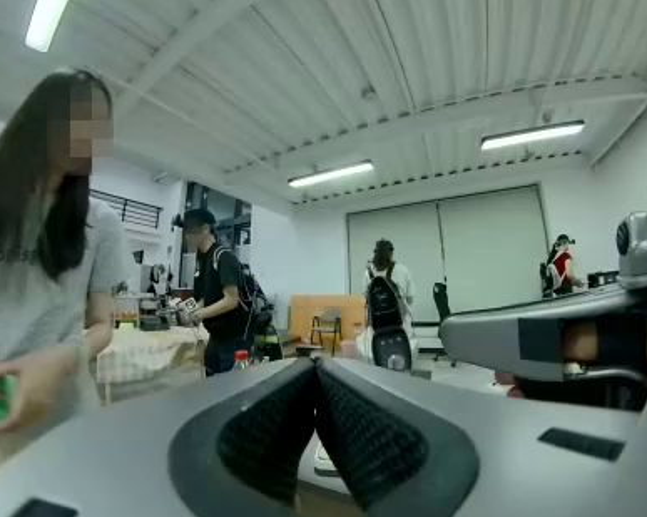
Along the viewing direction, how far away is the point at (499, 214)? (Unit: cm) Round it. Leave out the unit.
423
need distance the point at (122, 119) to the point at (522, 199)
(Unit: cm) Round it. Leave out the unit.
636
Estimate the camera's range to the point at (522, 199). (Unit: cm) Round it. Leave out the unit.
406
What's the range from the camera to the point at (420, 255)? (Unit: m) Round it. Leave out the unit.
4.66
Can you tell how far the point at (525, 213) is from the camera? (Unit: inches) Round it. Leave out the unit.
159
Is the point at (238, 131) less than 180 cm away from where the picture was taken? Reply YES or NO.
NO.
